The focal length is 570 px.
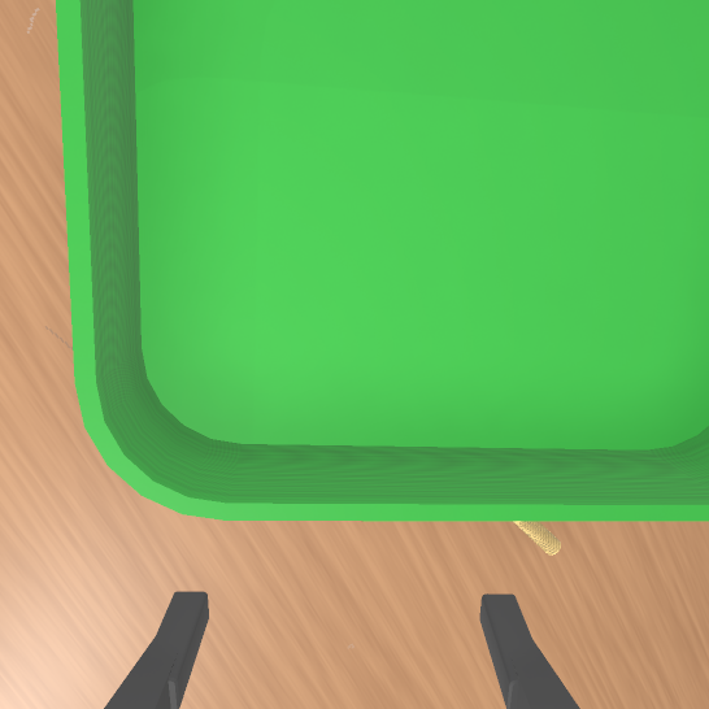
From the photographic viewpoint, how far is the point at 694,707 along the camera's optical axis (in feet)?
0.940

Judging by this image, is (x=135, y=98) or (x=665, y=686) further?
(x=665, y=686)

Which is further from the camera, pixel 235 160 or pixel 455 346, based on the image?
pixel 455 346

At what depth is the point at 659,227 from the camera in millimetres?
229

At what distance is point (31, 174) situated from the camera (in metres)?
0.204

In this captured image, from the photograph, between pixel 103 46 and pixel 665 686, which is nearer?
pixel 103 46

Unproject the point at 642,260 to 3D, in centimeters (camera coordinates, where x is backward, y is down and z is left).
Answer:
(-23.1, -3.8, -11.6)

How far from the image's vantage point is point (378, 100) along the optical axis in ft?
0.683

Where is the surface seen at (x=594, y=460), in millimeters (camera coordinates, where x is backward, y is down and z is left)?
(-234, 43, -98)

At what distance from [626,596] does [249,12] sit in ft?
0.960

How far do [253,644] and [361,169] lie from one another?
0.208 meters

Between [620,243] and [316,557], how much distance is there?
0.182 metres

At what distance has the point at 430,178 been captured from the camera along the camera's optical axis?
216 mm

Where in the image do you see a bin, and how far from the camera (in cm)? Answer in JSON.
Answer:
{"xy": [395, 252], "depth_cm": 22.0}

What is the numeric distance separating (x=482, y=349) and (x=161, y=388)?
12.8 centimetres

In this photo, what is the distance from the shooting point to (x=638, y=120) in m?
0.219

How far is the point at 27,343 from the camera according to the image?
0.710ft

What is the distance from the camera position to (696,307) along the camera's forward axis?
238 mm
